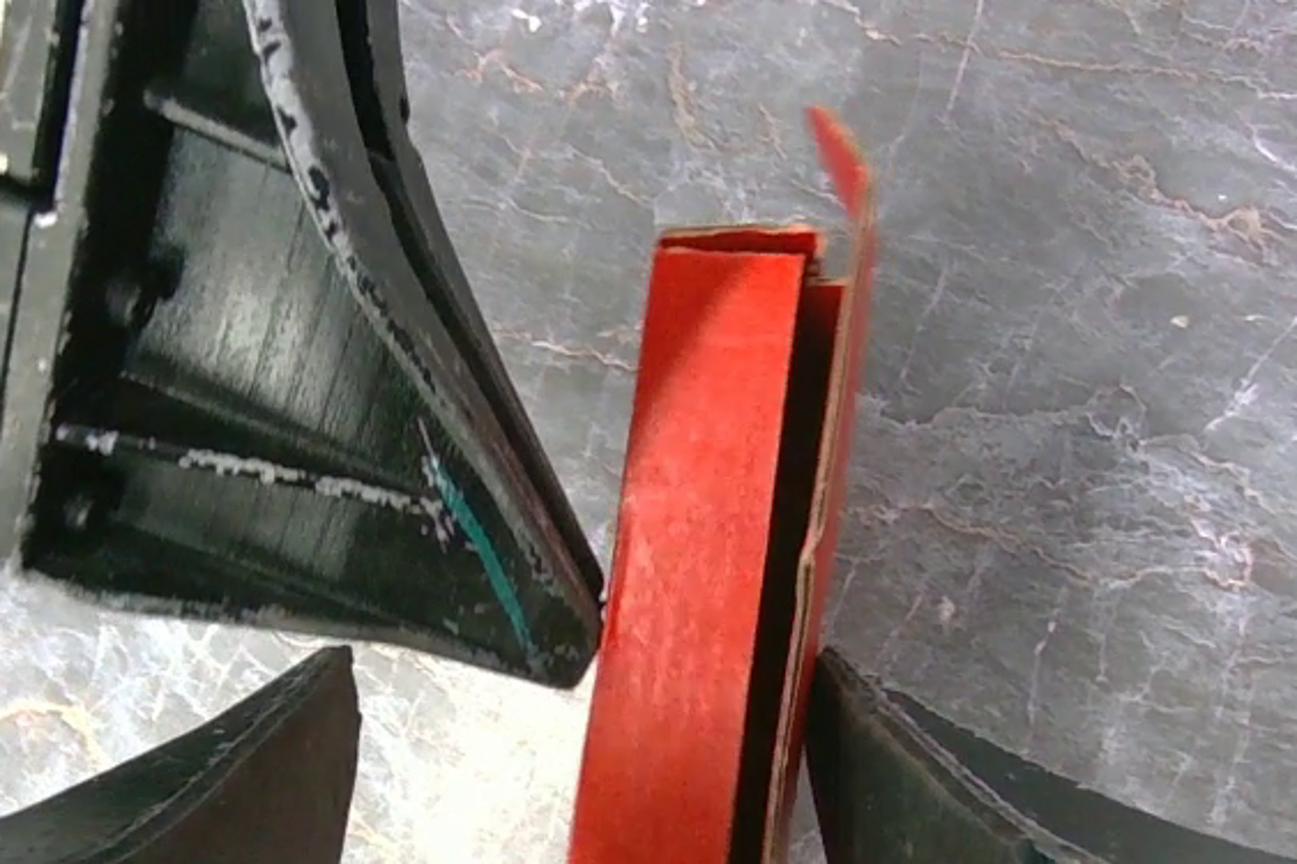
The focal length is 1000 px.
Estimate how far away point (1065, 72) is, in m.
0.213
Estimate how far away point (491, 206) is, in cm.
26.2
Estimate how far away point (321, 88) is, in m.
0.102
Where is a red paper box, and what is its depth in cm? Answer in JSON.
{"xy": [754, 326], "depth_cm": 14.5}
